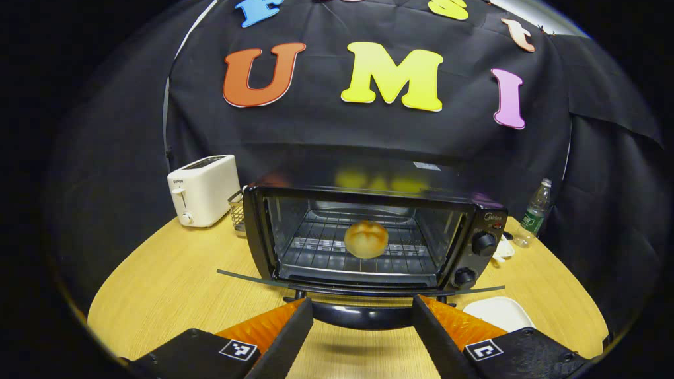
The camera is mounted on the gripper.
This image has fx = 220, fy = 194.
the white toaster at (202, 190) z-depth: 16.0 inches.
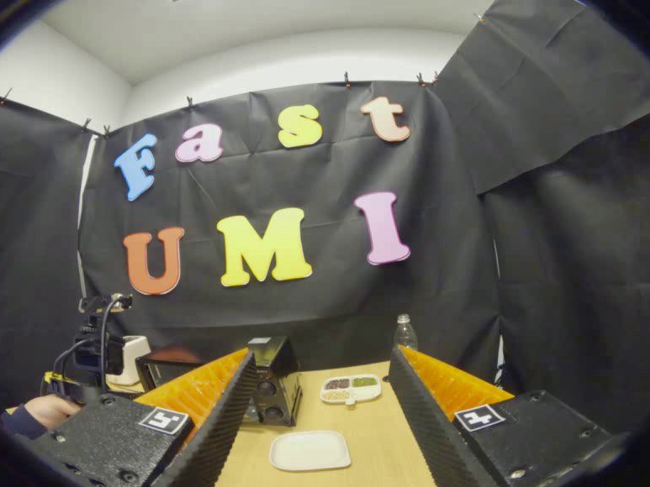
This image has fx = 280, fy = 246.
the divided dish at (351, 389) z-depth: 23.6 inches.
